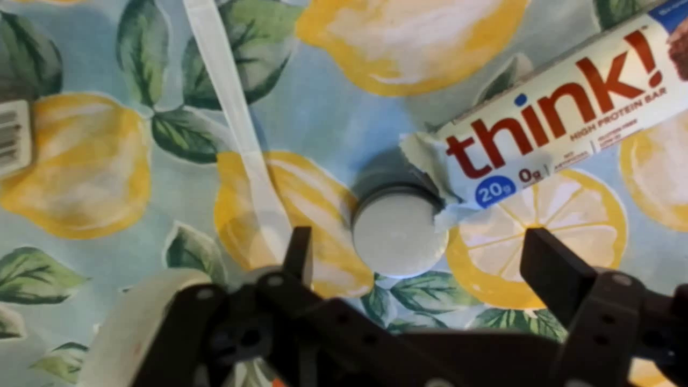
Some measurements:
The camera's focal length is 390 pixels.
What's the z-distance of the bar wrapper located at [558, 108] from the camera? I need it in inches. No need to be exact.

The camera is 5 inches from the bar wrapper located at [558, 108].

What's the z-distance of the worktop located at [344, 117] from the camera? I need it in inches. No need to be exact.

The camera is 7 inches from the worktop located at [344, 117].

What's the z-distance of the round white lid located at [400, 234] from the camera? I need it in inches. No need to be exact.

The camera is 7 inches from the round white lid located at [400, 234].

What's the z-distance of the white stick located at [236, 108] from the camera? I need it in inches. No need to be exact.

The camera is 7 inches from the white stick located at [236, 108].

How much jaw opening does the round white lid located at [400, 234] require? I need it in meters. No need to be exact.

It measures about 0.04 meters.

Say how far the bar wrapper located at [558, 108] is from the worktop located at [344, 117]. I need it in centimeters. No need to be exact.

Close to 8 centimeters.

